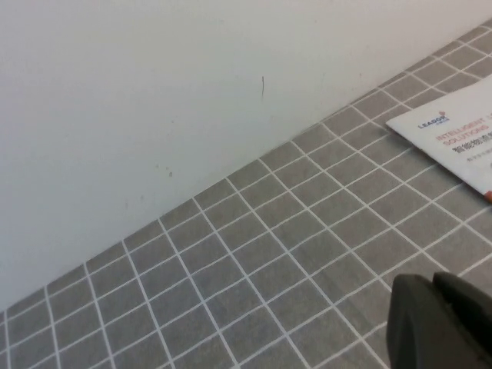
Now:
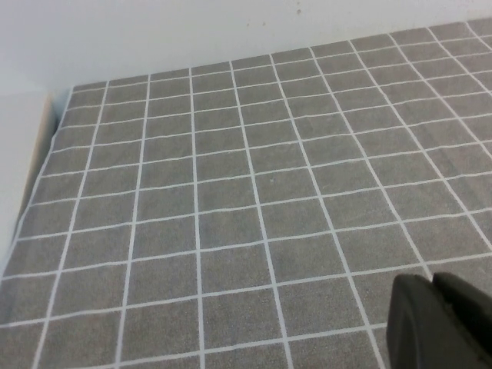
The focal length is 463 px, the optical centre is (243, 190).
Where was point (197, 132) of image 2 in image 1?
[115, 356]
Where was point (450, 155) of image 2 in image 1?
[357, 304]
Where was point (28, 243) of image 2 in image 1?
out of view
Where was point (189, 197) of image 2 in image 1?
out of view
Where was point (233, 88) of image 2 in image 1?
[135, 277]
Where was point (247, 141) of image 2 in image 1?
[168, 351]
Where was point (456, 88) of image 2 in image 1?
[337, 210]
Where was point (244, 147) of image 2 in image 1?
[167, 361]
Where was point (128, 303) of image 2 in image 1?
out of view
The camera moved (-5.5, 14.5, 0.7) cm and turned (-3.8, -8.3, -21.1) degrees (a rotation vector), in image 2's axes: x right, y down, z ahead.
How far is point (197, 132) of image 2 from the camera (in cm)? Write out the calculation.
Same point in image 1: (115, 356)
Lens distortion: small
Without the rotation = (115, 356) rotated by (3.8, 8.3, 21.1) degrees = (143, 276)
Shift in y = 276 - 132 = 144 px
Pixels from centre = 276 - 190 = 86 px
Depth = (focal length * move down - pixels from centre * move ahead) / shift = (463 * 14.5 - 86 * 0.7) / 144 = (6713.5 - 60.2) / 144 = 6653.3 / 144 = 46.2 cm
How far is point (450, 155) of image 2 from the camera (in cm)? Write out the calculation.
Same point in image 1: (357, 304)
Lens distortion: small
Without the rotation = (357, 304) rotated by (3.8, 8.3, 21.1) degrees = (382, 323)
Shift in y = 323 - 155 = 168 px
Pixels from centre = 323 - 190 = 133 px
Depth = (focal length * move down - pixels from centre * move ahead) / shift = (463 * 14.5 - 133 * 0.7) / 168 = (6713.5 - 93.1) / 168 = 6620.4 / 168 = 39.4 cm
